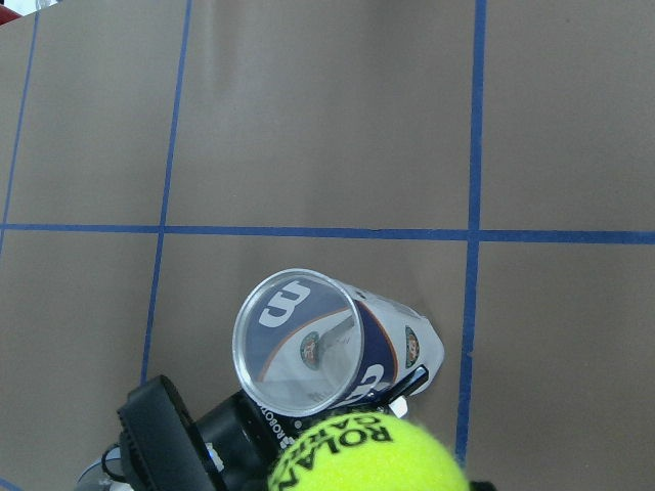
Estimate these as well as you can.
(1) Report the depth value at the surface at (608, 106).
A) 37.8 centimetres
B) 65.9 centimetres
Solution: A
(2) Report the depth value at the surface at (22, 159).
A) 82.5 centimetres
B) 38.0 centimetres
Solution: A
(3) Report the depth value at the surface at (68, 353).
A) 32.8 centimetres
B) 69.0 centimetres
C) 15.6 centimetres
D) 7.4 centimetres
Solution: B
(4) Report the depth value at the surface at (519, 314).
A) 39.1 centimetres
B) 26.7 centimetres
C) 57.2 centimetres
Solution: A
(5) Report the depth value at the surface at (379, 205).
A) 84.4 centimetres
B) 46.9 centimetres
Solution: B
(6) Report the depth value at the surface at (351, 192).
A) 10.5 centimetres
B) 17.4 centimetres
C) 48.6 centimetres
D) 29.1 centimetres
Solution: C
